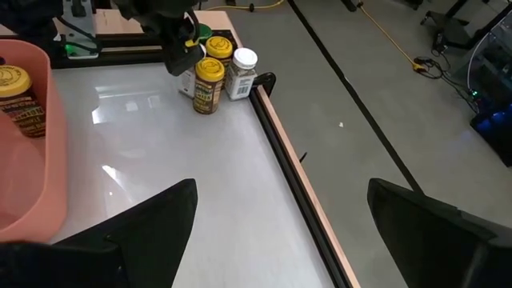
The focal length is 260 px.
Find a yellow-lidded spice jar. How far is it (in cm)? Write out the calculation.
Position in the image: (20, 106)
Edges: (3, 66), (33, 137)
Span in the image = √((33 - 3)² + (137 - 66)²) = 77 px
Actual span ≈ 11.3 cm
Distance from the camera = focal length · actual span / span in the image = 260 · 11.3 / 77 = 38.2 cm
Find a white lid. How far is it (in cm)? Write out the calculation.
Position in the image: (244, 57)
Edges: (233, 58), (257, 58)
Span in the image = 257 - 233 = 24 px
Actual span ≈ 4.6 cm
Distance from the camera = focal length · actual span / span in the image = 260 · 4.6 / 24 = 49.8 cm
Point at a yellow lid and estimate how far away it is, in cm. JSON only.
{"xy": [14, 78], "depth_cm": 33.6}
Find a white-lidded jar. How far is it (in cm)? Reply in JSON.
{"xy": [241, 76], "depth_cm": 50.4}
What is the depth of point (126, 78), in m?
0.525
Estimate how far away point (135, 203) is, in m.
0.405
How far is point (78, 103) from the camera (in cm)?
46.8
